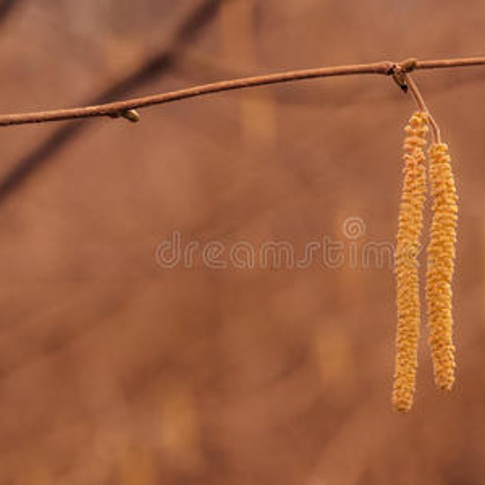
- Distance of the yellow catkin near [408, 261] from the lens in centimeters? Digits only.
= 22.9
- Compute the real length of the yellow catkin near [408, 261]. (in centimeters) Digits only.
= 5.9
